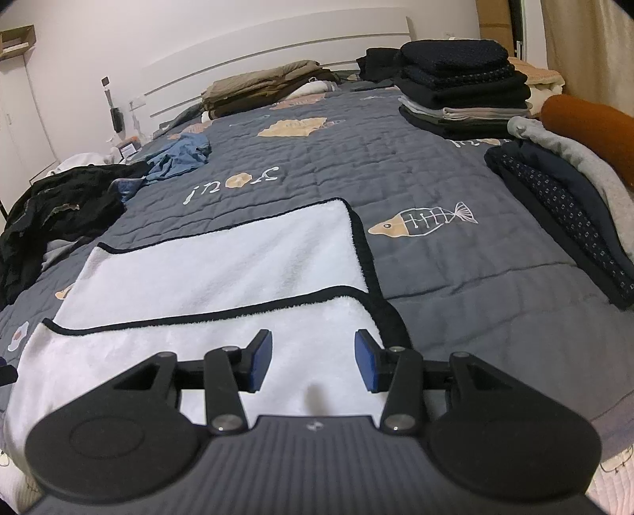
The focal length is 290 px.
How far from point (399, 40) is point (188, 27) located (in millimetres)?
1308

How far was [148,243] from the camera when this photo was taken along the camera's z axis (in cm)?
44.6

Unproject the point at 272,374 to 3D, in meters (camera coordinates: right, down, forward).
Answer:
(-0.031, 0.080, 0.205)

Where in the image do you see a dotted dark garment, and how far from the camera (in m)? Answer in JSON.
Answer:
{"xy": [562, 209], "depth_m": 0.262}

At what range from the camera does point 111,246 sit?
0.477 metres

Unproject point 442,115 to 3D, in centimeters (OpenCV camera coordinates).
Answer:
(27.5, -32.2, 52.9)

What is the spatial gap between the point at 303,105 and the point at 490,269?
1.126 meters

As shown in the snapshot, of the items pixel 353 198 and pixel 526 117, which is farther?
pixel 526 117

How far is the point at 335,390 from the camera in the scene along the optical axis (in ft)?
0.612

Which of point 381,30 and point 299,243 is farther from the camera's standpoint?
point 381,30

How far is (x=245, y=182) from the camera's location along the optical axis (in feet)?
1.829

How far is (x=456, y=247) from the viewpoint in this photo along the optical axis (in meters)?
0.295

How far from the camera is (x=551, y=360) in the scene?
6.82 inches

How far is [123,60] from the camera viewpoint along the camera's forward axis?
1.329m

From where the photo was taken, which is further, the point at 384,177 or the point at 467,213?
the point at 384,177

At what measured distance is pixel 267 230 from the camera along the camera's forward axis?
362 millimetres

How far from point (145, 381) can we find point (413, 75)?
2.553 ft

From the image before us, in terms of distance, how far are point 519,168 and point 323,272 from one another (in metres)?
0.330
